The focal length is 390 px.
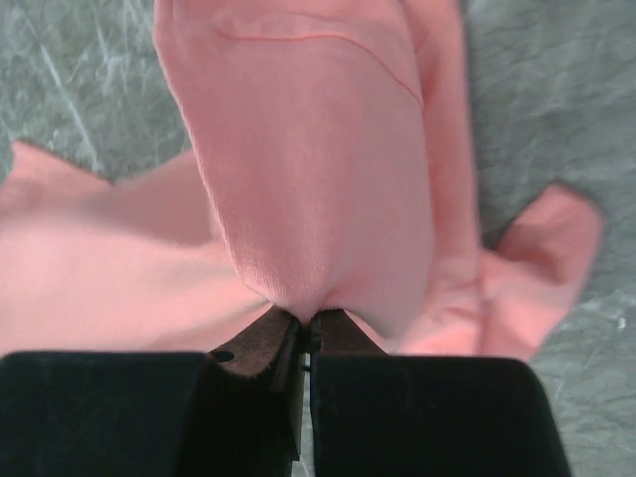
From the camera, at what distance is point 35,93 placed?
0.327m

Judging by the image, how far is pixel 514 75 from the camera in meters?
0.204

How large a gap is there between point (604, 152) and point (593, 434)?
192 millimetres

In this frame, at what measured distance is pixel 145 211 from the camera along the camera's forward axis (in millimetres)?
306

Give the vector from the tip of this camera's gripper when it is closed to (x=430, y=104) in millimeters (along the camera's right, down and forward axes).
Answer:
(63, -90, 63)

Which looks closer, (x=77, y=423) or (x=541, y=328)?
(x=77, y=423)

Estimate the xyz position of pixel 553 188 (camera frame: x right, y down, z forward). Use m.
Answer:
(0.127, -0.027, 0.217)

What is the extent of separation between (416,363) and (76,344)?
426 mm

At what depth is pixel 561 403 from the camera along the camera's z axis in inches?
10.35

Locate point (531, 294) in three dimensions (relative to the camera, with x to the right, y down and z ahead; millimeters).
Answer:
(110, 31, 208)

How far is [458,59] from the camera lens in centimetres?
20.8

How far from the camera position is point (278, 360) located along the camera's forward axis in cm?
7.5

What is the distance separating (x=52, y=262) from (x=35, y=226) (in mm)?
37

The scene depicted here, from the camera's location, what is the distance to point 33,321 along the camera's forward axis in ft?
1.243

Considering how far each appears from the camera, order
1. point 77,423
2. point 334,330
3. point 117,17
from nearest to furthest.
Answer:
point 77,423, point 334,330, point 117,17

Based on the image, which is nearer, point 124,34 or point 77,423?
point 77,423

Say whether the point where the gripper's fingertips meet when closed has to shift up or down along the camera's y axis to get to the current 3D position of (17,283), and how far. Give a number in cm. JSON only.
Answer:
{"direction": "down", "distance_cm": 2.7}

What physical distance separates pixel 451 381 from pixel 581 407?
296 mm

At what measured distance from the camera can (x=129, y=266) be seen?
0.311 meters

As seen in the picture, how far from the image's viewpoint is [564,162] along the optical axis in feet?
0.691

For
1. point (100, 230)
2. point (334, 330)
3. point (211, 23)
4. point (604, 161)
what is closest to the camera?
point (334, 330)

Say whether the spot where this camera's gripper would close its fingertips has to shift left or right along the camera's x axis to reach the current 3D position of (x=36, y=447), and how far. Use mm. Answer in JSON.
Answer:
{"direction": "left", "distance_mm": 17}

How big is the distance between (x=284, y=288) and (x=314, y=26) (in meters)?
0.157

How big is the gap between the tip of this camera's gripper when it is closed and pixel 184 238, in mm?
165

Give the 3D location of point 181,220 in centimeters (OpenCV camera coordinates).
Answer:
(-10.7, -1.2, 28.9)

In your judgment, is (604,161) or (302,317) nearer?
(302,317)

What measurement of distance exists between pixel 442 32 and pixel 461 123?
4.9cm
